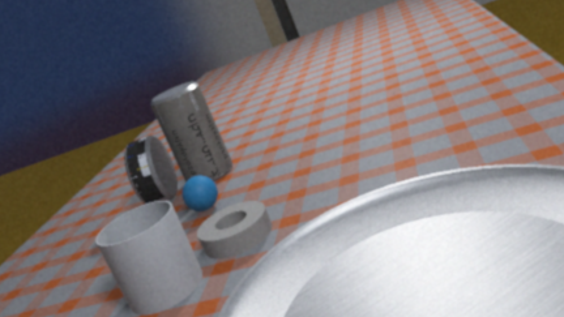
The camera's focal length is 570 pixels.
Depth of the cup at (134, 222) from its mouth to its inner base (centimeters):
6.3
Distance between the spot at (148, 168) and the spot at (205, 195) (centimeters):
9.6
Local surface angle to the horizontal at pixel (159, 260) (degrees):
89
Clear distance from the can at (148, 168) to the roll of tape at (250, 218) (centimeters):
13.7
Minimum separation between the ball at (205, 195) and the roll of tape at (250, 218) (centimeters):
5.3
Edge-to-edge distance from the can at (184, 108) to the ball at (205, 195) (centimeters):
5.8
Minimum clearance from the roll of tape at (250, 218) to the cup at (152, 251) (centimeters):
1.4
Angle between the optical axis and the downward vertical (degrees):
72
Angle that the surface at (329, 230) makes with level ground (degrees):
23
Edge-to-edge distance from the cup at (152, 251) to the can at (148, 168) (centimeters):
15.8
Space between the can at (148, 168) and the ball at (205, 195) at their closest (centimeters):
4.9
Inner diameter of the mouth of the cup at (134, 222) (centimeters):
6.7
